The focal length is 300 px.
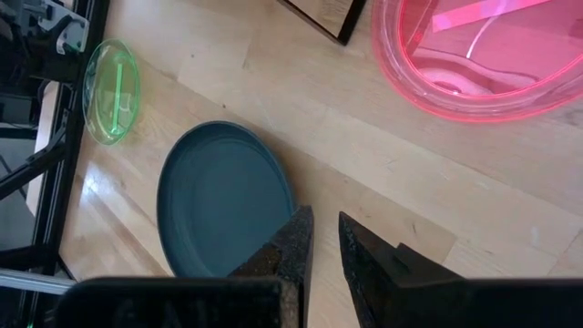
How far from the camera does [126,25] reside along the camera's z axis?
430mm

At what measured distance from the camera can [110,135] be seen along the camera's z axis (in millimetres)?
456

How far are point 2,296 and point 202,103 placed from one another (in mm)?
671

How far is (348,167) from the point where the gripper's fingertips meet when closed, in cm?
14.8

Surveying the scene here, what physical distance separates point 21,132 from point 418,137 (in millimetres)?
2890

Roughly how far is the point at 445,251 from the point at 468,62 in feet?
0.440

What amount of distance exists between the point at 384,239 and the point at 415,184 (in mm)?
48

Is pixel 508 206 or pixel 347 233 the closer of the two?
pixel 347 233

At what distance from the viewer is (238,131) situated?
0.952 ft

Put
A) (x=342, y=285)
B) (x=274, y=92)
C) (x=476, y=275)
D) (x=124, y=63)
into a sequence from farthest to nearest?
(x=124, y=63) > (x=274, y=92) > (x=342, y=285) > (x=476, y=275)

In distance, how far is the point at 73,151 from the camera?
20.15 inches

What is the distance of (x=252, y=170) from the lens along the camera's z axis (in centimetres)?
29.5

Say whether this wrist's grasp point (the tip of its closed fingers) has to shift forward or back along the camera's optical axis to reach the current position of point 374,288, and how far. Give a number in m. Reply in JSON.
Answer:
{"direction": "back", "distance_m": 0.040}

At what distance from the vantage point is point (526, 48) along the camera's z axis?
18.5 centimetres

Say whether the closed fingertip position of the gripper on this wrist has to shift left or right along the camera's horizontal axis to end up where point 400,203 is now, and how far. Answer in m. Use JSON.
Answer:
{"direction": "right", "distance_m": 0.073}

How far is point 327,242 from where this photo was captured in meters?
0.263

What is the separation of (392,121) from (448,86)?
0.046 m

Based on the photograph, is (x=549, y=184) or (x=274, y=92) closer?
(x=549, y=184)

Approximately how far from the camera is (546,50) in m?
0.180

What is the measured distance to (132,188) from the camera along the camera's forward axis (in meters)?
0.429

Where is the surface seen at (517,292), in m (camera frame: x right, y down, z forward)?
(0.027, 0.015, 0.035)

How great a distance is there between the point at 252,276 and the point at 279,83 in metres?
0.251

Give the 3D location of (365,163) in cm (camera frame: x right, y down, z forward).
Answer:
(6.0, -0.2, 24.3)

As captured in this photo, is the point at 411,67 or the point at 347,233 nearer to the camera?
the point at 347,233

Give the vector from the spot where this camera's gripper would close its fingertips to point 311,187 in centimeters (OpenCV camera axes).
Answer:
(0.7, 0.1, 16.1)

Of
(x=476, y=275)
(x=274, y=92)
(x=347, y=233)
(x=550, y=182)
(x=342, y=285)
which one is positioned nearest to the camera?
(x=347, y=233)

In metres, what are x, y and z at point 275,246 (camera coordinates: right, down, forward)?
(-0.004, 0.020, 0.073)
